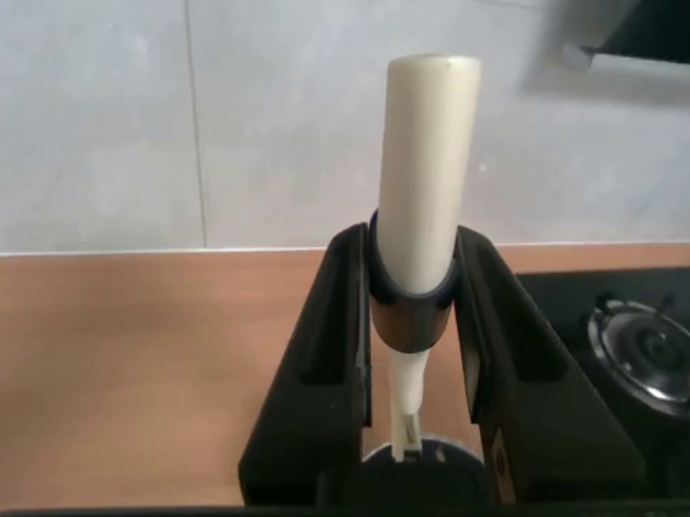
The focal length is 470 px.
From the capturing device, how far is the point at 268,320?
665mm

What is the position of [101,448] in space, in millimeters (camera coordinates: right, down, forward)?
(-260, 204, 512)

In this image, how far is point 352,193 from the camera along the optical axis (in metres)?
0.662

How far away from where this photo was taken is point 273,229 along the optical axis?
0.719 m

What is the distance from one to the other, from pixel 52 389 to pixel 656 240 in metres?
0.979

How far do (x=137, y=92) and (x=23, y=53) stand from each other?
10.7 cm

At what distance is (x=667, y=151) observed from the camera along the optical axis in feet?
2.213

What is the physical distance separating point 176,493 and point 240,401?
4.78 inches

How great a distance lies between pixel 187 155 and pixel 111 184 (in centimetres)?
10.8

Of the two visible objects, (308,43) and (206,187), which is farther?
(206,187)

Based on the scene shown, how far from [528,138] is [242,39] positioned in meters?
0.384

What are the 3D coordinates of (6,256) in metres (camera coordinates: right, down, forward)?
(-0.463, -0.003, 0.667)

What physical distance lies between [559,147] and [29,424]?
0.736m

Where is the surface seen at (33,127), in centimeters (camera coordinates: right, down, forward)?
(-35.4, -15.0, 55.4)

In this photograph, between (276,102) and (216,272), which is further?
(216,272)

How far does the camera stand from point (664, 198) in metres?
0.753

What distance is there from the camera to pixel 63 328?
60.6cm

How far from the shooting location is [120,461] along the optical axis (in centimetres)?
50.6

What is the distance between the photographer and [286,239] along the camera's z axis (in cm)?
73.7

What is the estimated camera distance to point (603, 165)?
27.01 inches
